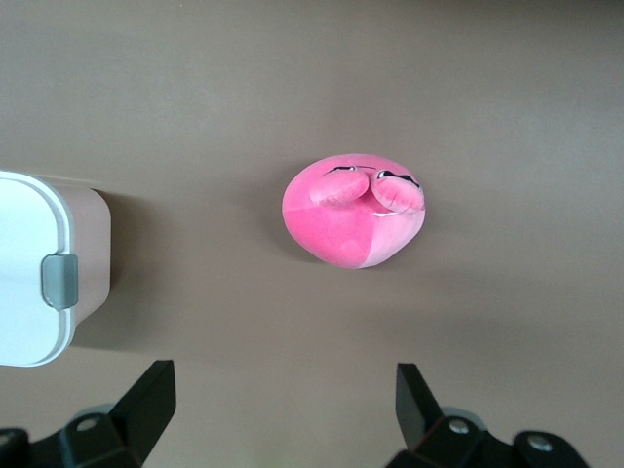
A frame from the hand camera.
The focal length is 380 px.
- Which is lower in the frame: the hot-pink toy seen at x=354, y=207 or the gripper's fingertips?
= the gripper's fingertips
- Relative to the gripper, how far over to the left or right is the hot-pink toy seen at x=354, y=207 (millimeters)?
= right by 56
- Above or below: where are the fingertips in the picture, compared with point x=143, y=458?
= above
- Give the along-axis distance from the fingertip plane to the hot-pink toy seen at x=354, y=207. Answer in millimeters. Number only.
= 253
